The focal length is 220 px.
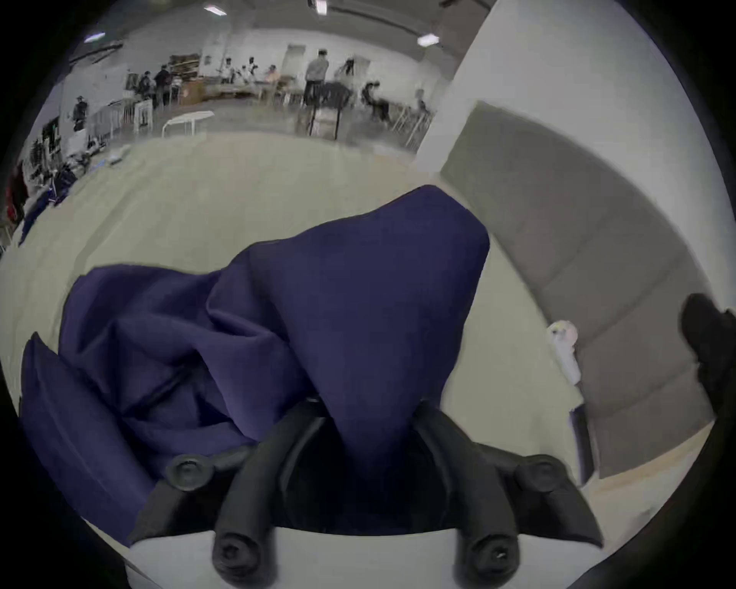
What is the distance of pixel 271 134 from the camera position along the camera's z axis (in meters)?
0.546

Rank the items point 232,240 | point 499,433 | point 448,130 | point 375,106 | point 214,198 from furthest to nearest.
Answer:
point 375,106
point 448,130
point 214,198
point 232,240
point 499,433

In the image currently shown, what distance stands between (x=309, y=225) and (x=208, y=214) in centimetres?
15.8

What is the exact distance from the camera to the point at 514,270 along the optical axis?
470 millimetres

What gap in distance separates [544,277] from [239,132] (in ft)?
3.155

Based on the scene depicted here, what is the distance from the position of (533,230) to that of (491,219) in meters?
0.144

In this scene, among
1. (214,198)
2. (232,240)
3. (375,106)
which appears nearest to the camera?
(232,240)

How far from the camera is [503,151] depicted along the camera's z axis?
465mm

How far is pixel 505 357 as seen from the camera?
0.921 feet

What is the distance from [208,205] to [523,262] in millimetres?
655

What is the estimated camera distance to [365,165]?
56.4 centimetres

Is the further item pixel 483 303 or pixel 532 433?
pixel 483 303

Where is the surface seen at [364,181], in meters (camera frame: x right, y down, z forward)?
(-0.010, -0.273, 0.479)

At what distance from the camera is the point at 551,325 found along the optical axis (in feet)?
1.135

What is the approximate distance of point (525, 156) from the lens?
40.1 cm

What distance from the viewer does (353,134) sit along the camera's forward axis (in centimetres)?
284.3

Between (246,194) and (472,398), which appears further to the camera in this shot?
(246,194)

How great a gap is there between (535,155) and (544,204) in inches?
5.62

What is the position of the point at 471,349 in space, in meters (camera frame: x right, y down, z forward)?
(0.138, 0.073, 0.265)

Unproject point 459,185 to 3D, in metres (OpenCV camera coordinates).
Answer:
(0.316, -0.384, 0.659)

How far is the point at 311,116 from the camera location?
6.657 ft

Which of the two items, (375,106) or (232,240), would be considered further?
(375,106)

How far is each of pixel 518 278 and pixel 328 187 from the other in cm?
48.6
